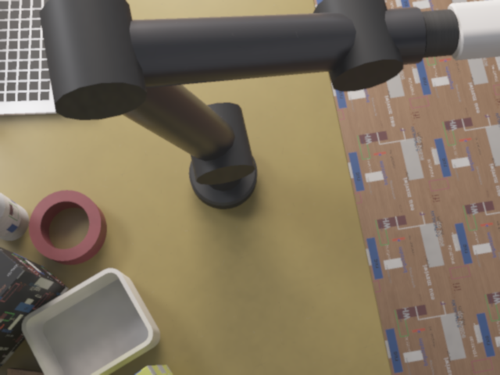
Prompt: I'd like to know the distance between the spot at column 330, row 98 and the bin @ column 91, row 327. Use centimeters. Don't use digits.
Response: fifty-four centimetres

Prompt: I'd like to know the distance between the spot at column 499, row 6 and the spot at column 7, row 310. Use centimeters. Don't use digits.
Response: seventy-three centimetres

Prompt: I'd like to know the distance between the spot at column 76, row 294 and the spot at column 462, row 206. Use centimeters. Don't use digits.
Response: one hundred nineteen centimetres

